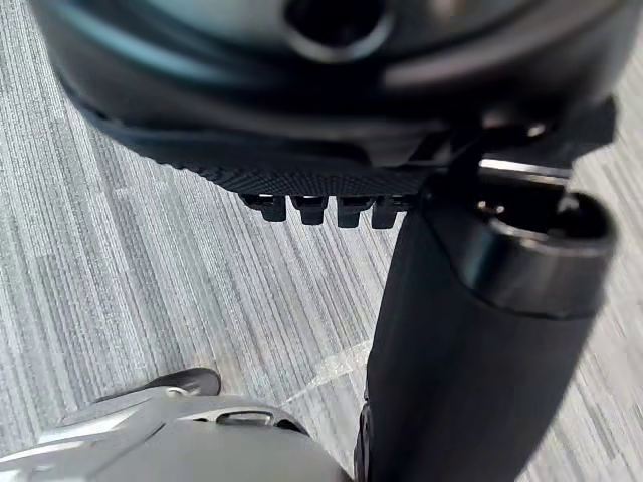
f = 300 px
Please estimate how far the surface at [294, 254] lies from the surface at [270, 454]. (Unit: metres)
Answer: About 0.440 m apart.
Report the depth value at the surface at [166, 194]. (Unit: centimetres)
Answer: About 51.6 cm.
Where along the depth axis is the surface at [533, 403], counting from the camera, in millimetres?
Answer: Somewhere near 66 mm.
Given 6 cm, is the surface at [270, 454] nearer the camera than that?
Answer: No.
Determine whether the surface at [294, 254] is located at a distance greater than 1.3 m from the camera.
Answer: No.
